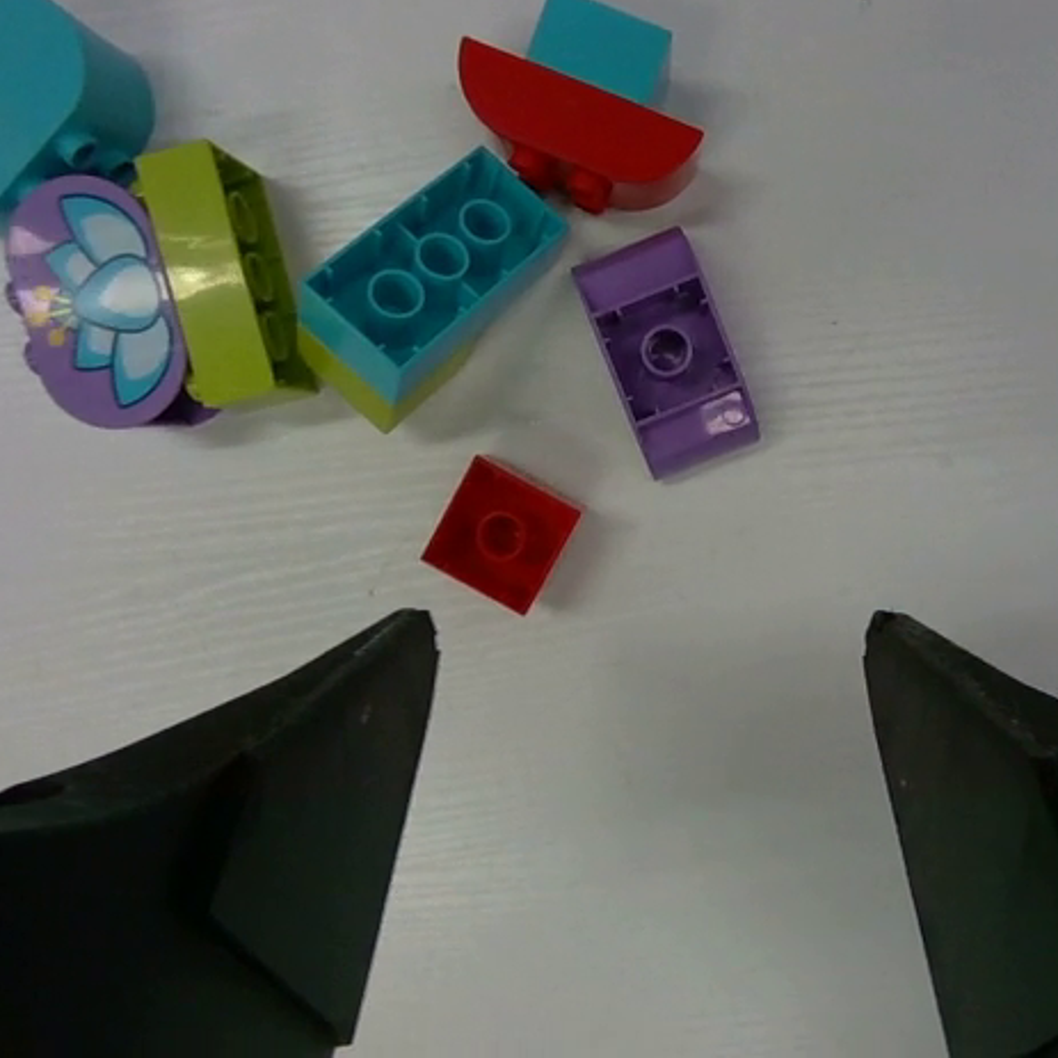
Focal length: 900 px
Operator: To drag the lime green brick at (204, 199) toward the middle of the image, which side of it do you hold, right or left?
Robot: right
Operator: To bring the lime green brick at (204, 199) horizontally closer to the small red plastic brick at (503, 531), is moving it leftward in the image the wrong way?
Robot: yes
